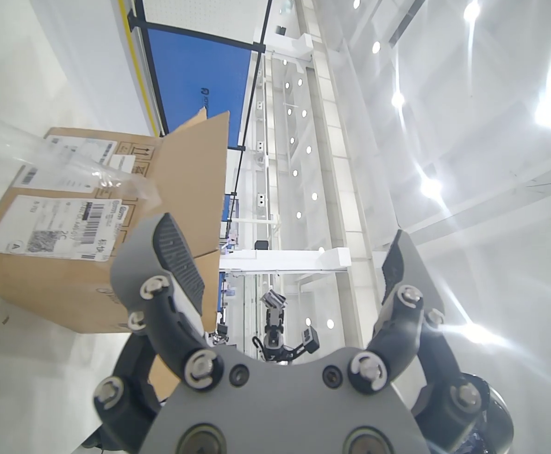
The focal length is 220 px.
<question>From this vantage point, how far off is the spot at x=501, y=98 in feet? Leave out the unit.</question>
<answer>9</answer>
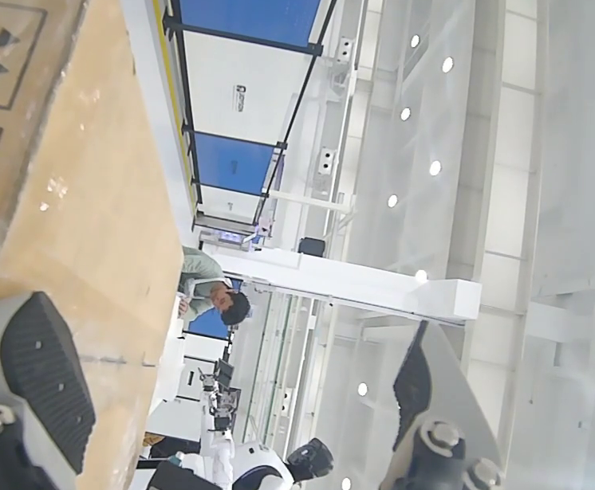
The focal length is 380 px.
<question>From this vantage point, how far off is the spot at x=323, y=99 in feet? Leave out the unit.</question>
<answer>23</answer>
